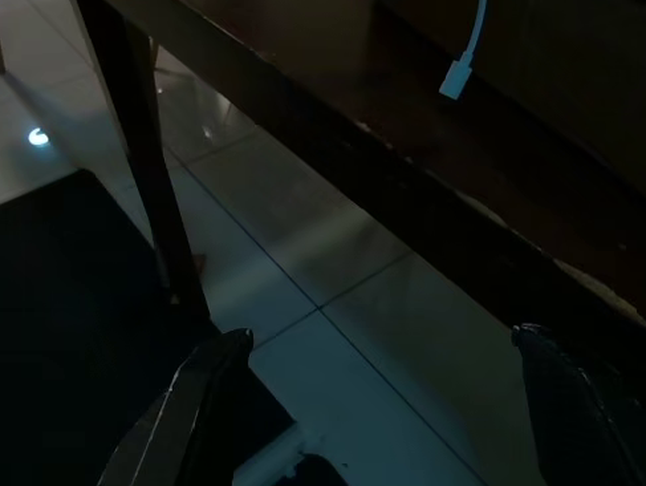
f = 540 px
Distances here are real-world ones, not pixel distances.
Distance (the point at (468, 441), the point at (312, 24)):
77.2 cm
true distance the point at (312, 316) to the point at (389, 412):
24.4 cm
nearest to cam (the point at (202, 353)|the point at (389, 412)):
the point at (202, 353)
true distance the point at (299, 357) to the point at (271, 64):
75.4 cm
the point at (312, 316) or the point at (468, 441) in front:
the point at (468, 441)
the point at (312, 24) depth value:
34.2 cm
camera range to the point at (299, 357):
100.1 cm
